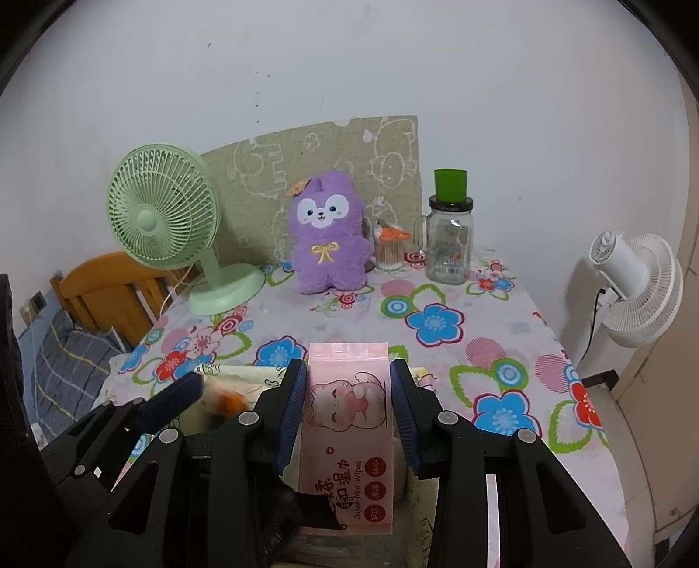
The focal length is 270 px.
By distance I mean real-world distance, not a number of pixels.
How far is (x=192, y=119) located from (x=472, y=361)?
66.8cm

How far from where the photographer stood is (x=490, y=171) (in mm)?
437

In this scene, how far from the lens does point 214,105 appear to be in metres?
0.391

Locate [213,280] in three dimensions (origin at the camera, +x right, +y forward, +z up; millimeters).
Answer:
(-260, 479, 38)

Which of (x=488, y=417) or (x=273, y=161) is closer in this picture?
(x=488, y=417)

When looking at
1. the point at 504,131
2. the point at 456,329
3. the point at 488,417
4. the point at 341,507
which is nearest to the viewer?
the point at 341,507

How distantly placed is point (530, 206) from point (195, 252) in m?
0.660

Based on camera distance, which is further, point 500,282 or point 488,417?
point 500,282

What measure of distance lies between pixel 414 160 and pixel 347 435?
0.486 metres

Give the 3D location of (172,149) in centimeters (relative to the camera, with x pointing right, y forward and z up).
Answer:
(-23.9, 26.9, 20.5)

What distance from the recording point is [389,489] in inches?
3.68

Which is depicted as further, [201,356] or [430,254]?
[430,254]

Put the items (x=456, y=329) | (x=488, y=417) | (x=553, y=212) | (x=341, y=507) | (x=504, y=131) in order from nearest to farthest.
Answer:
1. (x=341, y=507)
2. (x=488, y=417)
3. (x=456, y=329)
4. (x=504, y=131)
5. (x=553, y=212)

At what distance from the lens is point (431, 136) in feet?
1.369

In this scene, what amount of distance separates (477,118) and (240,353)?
22.84 inches

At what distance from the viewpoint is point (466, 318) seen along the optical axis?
0.354 metres

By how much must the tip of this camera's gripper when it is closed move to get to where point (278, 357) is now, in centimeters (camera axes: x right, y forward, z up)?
(-9.2, 21.3, -3.9)

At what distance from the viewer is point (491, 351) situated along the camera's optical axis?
0.297 m

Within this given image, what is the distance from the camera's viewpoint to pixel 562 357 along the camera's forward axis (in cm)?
25.9

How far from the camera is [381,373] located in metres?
0.119

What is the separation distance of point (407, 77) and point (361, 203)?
26.5 cm

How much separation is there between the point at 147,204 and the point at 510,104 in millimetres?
656

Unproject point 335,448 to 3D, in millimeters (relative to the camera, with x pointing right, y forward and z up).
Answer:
(-5, 102, -64)

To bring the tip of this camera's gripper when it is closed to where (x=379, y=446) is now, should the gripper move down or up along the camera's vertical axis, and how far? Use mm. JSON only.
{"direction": "down", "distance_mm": 26}

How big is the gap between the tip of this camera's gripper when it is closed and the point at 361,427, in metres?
0.030

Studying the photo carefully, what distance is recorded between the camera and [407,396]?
89 millimetres

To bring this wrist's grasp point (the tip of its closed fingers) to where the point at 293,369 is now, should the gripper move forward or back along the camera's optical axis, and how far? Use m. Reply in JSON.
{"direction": "back", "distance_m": 0.022}
